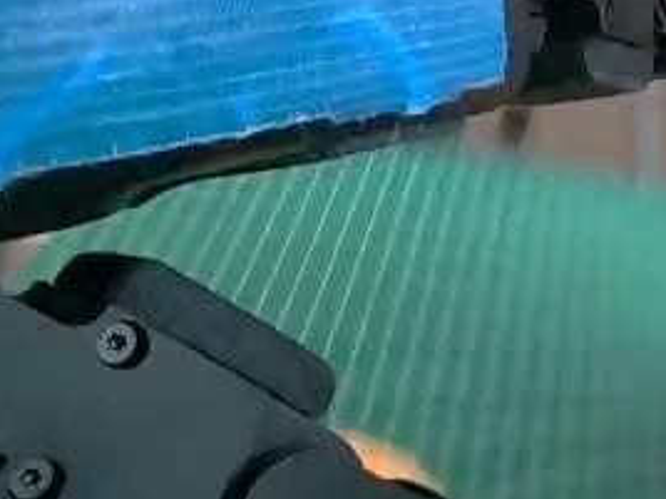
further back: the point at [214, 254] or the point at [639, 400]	the point at [214, 254]
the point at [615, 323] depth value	0.370 metres
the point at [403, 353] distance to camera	0.355 metres
